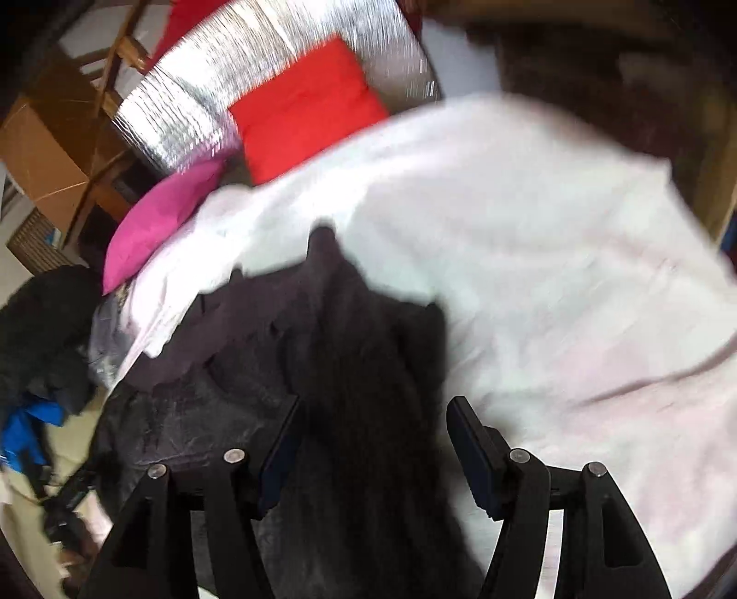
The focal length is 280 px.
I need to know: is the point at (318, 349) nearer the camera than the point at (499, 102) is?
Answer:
Yes
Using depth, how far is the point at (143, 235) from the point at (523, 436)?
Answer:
Roughly 0.747 meters.
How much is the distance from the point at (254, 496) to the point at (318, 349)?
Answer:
The distance is about 0.109 meters.
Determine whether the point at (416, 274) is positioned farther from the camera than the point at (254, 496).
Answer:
Yes
